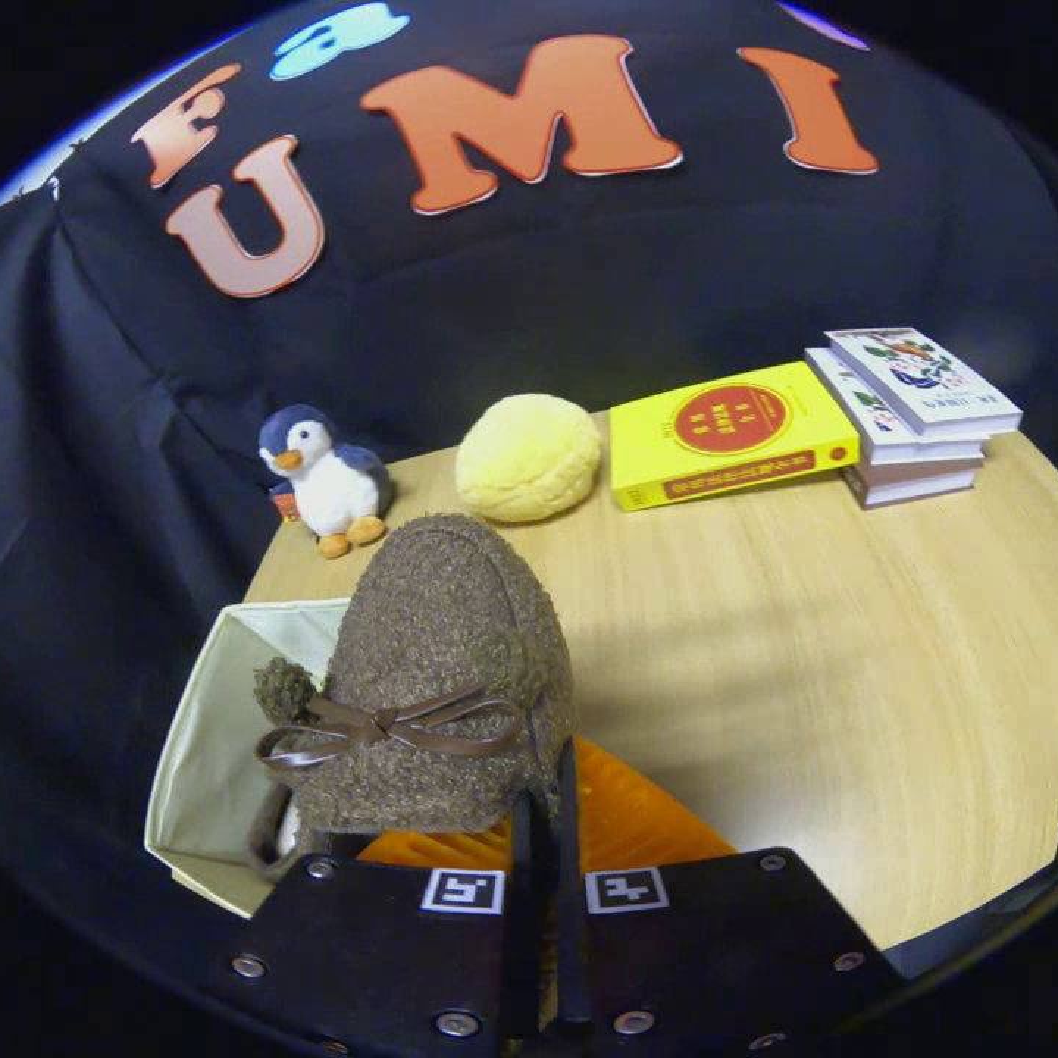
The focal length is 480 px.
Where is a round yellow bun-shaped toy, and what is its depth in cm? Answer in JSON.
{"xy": [528, 456], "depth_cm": 47.5}
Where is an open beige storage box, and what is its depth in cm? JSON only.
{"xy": [219, 735], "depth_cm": 29.3}
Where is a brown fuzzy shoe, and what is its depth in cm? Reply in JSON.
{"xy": [447, 647], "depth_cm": 13.3}
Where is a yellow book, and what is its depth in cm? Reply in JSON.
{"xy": [733, 434], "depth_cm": 47.2}
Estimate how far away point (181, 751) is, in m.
0.25
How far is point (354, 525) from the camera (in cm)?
59.0
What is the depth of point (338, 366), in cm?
69.9
